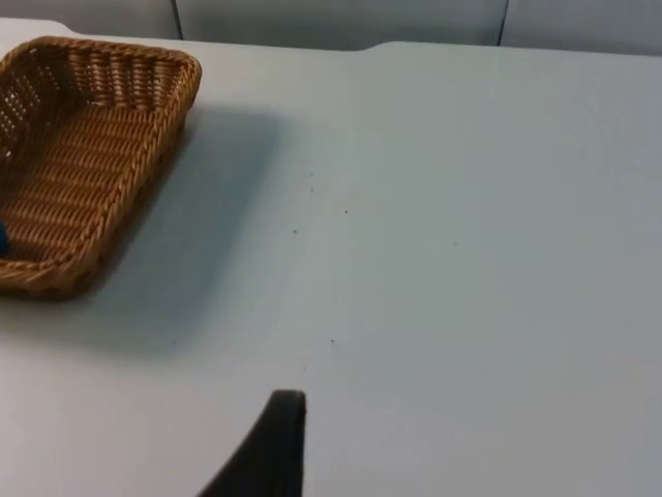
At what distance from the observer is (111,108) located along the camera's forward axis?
2.138ft

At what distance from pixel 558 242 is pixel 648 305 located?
8.4cm

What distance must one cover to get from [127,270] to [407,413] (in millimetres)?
251

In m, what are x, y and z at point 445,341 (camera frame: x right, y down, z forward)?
(0.084, 0.054, 0.458)

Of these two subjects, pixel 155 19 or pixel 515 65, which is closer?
pixel 515 65

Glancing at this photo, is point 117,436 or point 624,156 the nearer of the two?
point 117,436

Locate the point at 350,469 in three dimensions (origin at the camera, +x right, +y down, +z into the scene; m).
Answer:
(0.012, 0.126, 0.394)

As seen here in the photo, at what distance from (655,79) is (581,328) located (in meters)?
0.380

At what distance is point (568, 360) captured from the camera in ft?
1.462

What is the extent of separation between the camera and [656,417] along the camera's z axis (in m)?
0.414

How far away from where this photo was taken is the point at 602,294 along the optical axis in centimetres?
48.6

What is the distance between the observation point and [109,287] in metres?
0.498

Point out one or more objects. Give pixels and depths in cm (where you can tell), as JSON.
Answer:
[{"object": "ball", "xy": [3, 239]}, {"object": "basket", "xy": [89, 155], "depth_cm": 59.7}]

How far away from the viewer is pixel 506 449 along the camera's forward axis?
0.401 meters

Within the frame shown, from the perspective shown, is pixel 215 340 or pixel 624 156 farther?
pixel 624 156

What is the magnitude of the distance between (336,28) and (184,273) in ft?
1.461

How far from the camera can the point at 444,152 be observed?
0.609 meters

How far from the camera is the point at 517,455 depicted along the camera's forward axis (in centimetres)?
39.8
